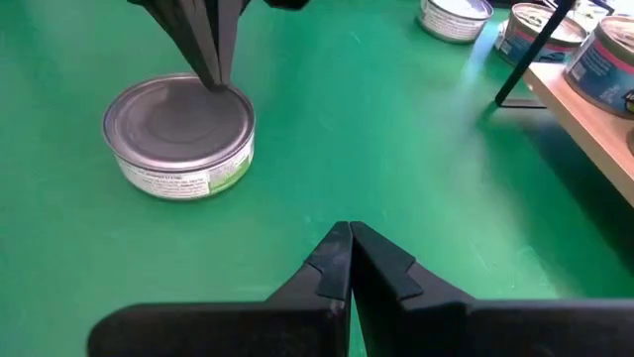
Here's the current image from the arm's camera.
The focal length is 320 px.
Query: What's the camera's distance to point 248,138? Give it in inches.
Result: 7.5 inches
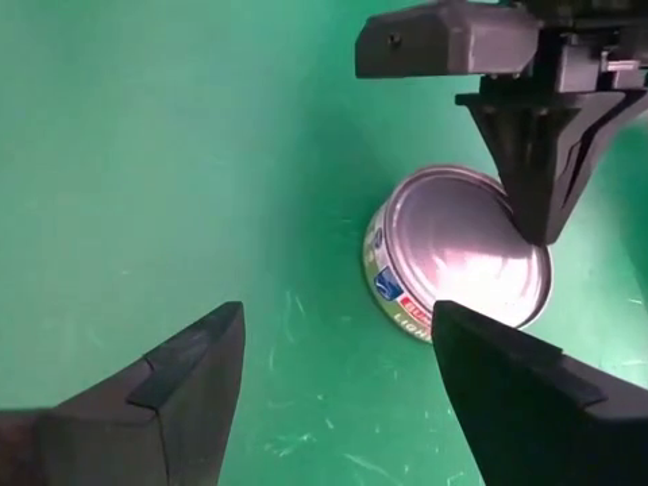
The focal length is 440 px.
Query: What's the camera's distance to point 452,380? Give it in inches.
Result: 3.8 inches
